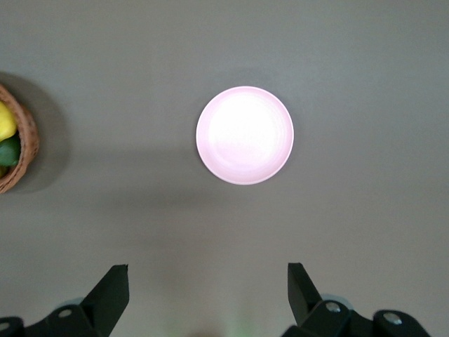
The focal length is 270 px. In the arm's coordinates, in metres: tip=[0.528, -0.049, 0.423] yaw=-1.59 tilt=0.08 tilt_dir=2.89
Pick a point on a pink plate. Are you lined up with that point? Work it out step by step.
Pink plate: pixel (243, 135)
Spot straight below the gripper: (222, 160)
Gap right in the image ≈ 0.045 m
Gap up in the image ≈ 0.051 m
Image right, in the arm's axes = (cos(yaw), sin(yaw)) = (cos(-1.59), sin(-1.59)) = (-0.019, -1.000)
Image up, in the arm's axes = (-sin(yaw), cos(yaw)) = (1.000, -0.019)
Move = gap right * image right + gap up * image up = 0.045 * (-0.019, -1.000) + 0.051 * (1.000, -0.019) = (0.050, -0.046) m
Target = tip + move = (0.528, -0.049) + (0.050, -0.046) = (0.578, -0.095) m
Length of the move = sqrt(0.050^2 + (-0.046)^2) = 0.068 m
Lined up (within 0.02 m)? 0.068 >= 0.02, so no
